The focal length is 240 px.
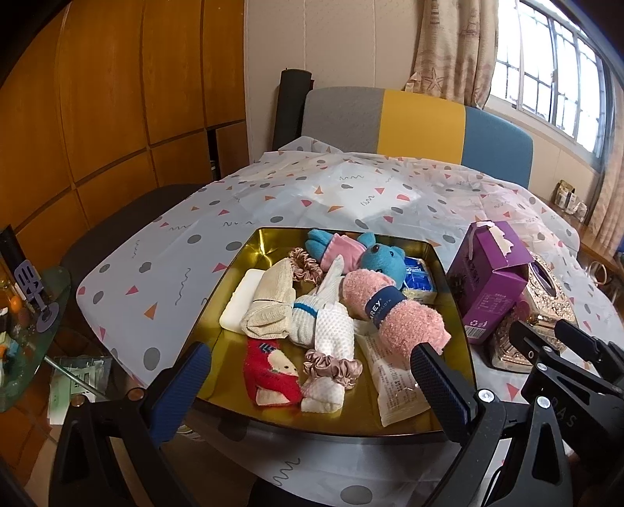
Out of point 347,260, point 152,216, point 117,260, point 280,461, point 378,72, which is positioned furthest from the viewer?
point 378,72

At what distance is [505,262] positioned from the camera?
0.186 metres

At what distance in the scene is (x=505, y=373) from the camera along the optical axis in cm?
21.7

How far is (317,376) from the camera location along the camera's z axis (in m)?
0.202

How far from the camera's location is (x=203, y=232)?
472 millimetres

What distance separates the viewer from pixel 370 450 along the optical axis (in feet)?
0.570

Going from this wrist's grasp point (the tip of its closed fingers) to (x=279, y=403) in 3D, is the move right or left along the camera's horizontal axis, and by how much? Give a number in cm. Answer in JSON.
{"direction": "left", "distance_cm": 2.7}

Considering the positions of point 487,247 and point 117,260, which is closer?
point 487,247

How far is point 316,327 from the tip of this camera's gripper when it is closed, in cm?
10.6

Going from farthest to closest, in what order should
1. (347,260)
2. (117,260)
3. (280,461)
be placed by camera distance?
(117,260) → (347,260) → (280,461)

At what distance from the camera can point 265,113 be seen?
1253mm

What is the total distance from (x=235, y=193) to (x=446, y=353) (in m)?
0.620

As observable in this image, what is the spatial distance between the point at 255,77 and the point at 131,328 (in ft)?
5.091

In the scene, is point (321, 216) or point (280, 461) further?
point (321, 216)

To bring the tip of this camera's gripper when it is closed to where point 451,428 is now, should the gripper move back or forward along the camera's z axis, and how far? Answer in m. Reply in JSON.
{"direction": "back", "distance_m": 0.069}

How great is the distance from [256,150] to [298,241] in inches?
53.17

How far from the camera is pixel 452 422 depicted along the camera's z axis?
0.205 feet

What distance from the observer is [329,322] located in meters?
0.235

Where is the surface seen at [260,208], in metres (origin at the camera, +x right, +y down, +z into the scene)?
(-0.112, -0.145, 0.524)

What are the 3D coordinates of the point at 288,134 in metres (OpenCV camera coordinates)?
(-0.112, -0.719, 1.102)

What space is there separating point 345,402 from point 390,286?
0.126 meters

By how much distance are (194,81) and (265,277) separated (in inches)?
47.63

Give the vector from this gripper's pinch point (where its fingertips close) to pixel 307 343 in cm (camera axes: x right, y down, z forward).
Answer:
(-0.2, 3.7, 10.9)

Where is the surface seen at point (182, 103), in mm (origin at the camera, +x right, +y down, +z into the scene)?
(-610, -812, 814)

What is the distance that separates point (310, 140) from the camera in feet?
3.295

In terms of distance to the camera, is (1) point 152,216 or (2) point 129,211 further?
(2) point 129,211

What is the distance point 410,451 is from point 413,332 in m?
0.121
